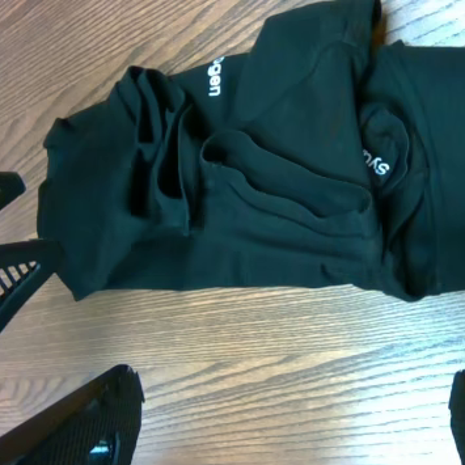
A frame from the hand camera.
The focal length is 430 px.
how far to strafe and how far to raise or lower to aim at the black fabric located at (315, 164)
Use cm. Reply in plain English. The planar move that aligns the end effector with the black fabric is 1 cm right and 0 cm up.
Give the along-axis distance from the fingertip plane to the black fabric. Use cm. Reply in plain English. For the fingertips to be even with the black fabric, the arm must advance 18 cm.
